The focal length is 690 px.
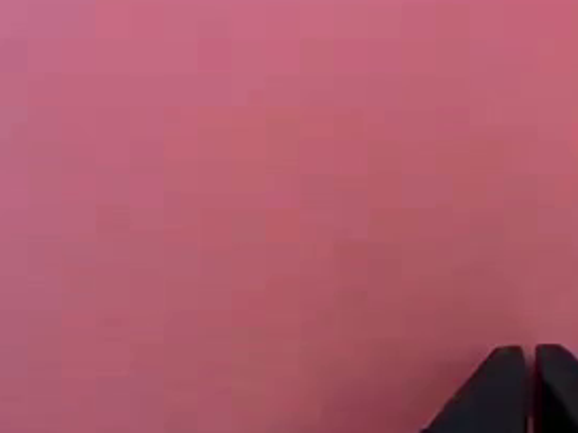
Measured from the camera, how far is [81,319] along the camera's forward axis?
10.1 cm

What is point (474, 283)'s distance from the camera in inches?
3.89

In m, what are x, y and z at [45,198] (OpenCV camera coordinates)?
(-0.032, -0.002, 0.102)

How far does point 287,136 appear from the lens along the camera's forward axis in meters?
0.10

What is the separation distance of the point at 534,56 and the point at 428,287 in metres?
0.04

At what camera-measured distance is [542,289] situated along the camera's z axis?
0.10 metres

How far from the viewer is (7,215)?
0.335 ft

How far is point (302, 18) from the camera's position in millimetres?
103

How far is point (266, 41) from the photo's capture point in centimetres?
10.3

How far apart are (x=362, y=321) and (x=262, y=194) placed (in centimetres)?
2.3

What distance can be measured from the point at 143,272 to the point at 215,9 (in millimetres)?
39

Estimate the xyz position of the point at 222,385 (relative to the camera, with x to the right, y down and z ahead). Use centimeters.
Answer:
(-0.9, 2.4, 10.0)

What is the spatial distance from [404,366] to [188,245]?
3.5cm

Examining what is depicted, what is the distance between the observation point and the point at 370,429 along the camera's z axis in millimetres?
98

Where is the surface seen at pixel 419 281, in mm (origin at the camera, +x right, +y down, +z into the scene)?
(19, 9, 99)

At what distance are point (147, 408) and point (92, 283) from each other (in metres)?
0.02

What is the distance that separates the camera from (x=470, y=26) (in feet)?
0.34
